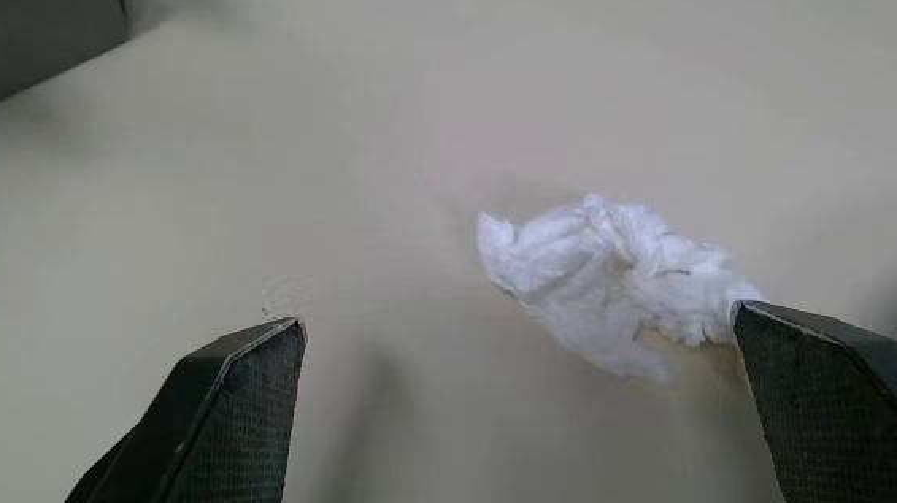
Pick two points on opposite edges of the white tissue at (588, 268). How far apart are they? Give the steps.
True span: about 5.3 cm
Edge pixels: (502, 221), (726, 343)
Span in the image = sqrt((726 - 502)^2 + (343 - 221)^2) = 255 px
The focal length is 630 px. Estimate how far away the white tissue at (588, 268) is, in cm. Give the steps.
Depth = focal length * true span / span in the image = 630 * 5.3 / 255 = 13.1 cm
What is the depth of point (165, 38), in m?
0.204
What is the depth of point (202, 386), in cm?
6.8
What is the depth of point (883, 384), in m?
0.066
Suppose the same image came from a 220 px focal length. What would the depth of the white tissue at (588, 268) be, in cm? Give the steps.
Depth = focal length * true span / span in the image = 220 * 5.3 / 255 = 4.6 cm
